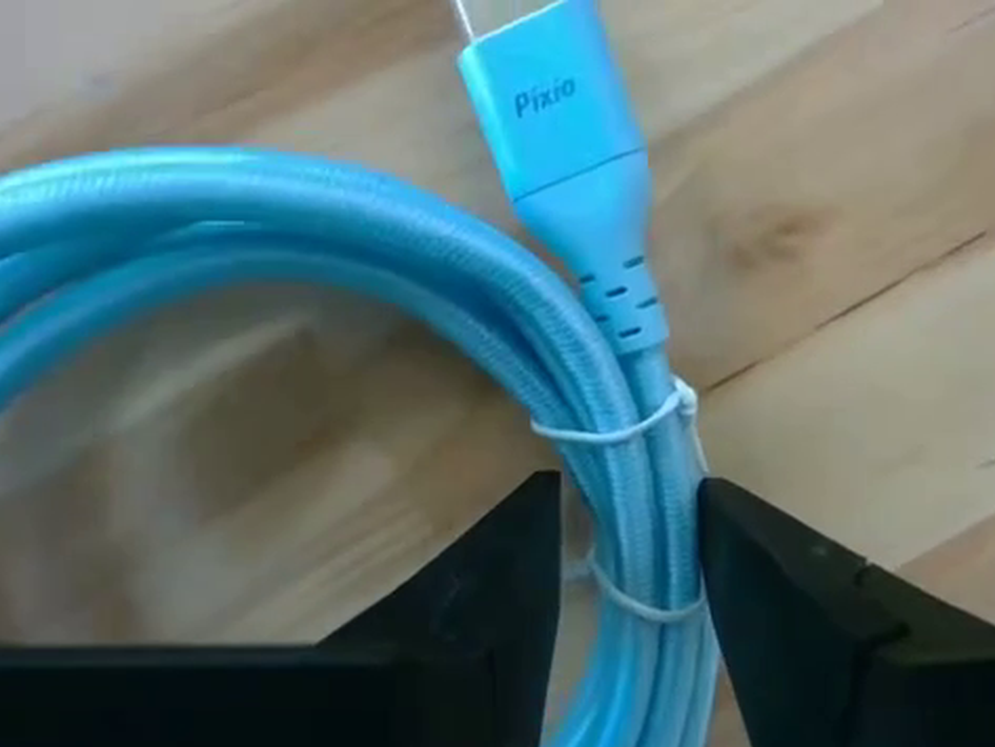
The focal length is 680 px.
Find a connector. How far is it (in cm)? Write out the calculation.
Pixel: (537, 66)
Endpoints: (507, 191), (644, 143)
Size in pixels = √((644 − 507)² + (191 − 143)²) = 145 px
Real size ≈ 2.0 cm
Depth = focal length × real size ÷ size in pixels = 680 × 2.0 ÷ 145 = 9.4 cm
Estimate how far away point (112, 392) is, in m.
0.106
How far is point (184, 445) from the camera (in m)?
0.109
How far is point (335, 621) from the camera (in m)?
0.118
